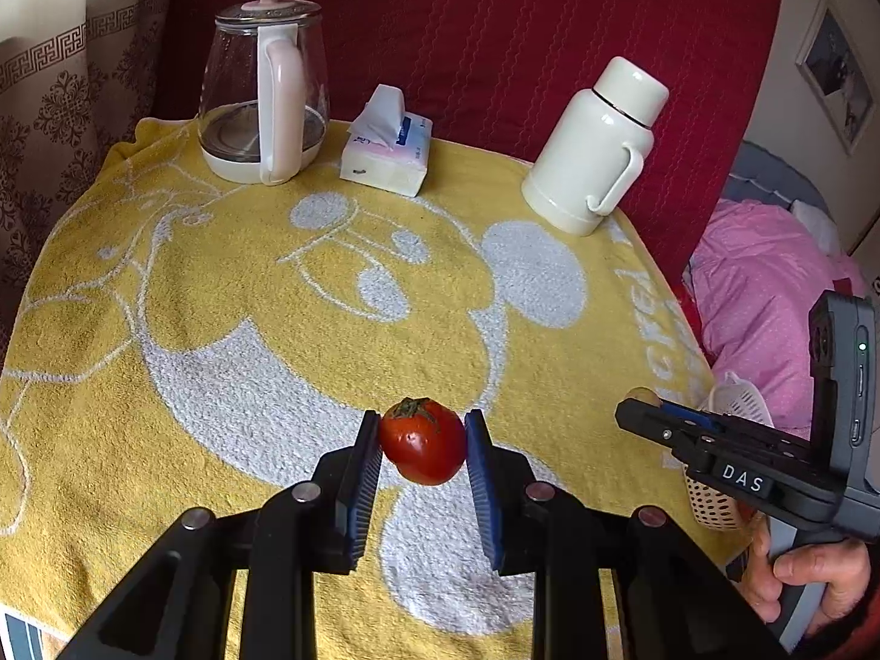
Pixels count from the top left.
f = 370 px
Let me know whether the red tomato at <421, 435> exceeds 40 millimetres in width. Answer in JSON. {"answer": false}
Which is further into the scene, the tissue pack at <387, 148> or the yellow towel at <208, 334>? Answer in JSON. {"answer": "tissue pack"}
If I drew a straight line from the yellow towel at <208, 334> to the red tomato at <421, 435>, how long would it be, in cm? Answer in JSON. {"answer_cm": 21.8}
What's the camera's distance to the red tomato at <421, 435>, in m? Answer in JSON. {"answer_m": 0.111}
